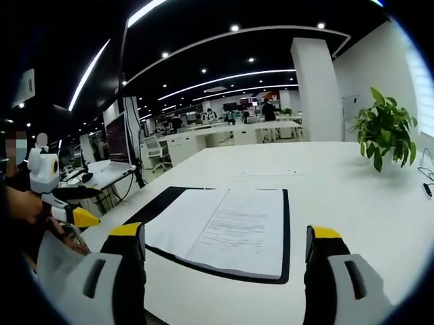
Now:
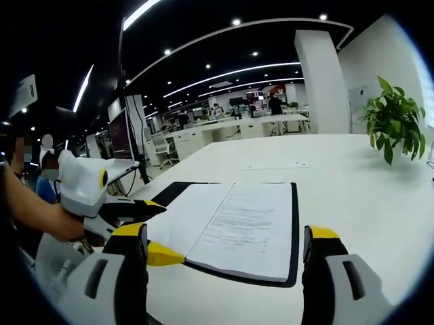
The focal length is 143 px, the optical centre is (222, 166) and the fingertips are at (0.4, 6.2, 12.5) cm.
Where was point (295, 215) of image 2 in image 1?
[286, 220]
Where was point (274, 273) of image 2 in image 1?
[267, 271]
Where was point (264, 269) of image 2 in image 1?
[259, 267]
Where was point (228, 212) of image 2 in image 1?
[223, 216]
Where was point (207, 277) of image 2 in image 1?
[205, 276]
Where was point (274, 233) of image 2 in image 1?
[267, 235]
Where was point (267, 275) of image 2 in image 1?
[261, 273]
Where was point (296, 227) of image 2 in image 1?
[287, 230]
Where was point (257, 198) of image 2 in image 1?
[250, 203]
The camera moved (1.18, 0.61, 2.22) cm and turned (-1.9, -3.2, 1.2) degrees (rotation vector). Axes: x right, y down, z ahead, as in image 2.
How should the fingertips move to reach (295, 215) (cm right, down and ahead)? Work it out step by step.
Same point in image 1: (286, 220)
Lens distortion: too large to triangulate
Estimated depth ≈ 27.8 cm
Right of the camera ≈ 16.3 cm
Down from the camera ≈ 11.1 cm
Offset = (right, down, depth) − fingertips = (16.3, 11.1, 27.8) − (0.4, 6.2, 12.5) = (15.9, 4.9, 15.3) cm
Between the fingers? no
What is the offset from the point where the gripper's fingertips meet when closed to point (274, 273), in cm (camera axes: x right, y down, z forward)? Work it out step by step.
Same point in image 1: (267, 271)
Lens distortion: too large to triangulate
Estimated depth ≈ 16.2 cm
Right of the camera ≈ 7.8 cm
Down from the camera ≈ 16.4 cm
Offset = (right, down, depth) − fingertips = (7.8, 16.4, 16.2) − (0.4, 6.2, 12.5) = (7.4, 10.2, 3.7) cm
Between the fingers? no
